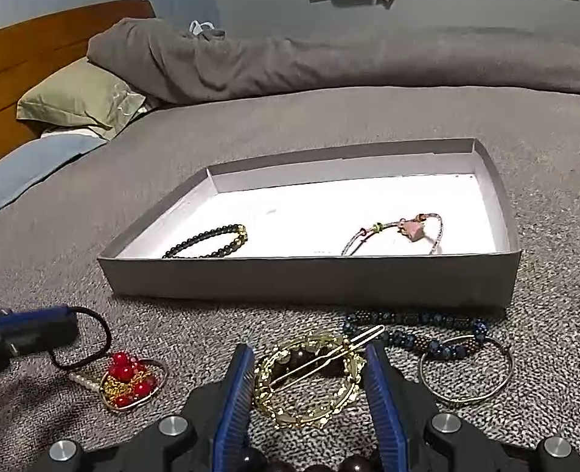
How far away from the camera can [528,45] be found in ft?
2.051

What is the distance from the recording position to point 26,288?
344 mm

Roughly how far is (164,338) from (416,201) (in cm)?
22.6

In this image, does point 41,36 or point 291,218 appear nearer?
point 291,218

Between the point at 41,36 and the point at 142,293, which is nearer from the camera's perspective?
the point at 142,293

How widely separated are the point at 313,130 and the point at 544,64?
52.4cm

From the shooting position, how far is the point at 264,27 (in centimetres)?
222.8

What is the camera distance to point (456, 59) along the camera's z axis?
0.686 m

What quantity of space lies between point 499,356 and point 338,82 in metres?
0.797

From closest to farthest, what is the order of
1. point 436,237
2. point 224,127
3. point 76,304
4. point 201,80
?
1. point 436,237
2. point 76,304
3. point 224,127
4. point 201,80

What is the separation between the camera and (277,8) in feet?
6.953

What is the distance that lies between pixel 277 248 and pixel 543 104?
0.560 meters

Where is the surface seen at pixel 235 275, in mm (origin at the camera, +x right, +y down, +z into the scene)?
(-32, 23, 223)

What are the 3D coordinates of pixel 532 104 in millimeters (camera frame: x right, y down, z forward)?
(412, -236, 520)

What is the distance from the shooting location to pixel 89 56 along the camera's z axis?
1.082 metres

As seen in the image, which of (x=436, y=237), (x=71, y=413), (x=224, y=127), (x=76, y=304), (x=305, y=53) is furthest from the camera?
(x=305, y=53)

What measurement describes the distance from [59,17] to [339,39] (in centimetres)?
121.2

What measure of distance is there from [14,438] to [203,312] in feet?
0.566

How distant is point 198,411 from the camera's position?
0.086 meters

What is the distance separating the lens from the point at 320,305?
0.218 m

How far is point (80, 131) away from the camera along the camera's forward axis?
992 millimetres

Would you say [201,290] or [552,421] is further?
[201,290]

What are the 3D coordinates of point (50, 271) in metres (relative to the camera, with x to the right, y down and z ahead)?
(-0.274, 0.035, 0.365)
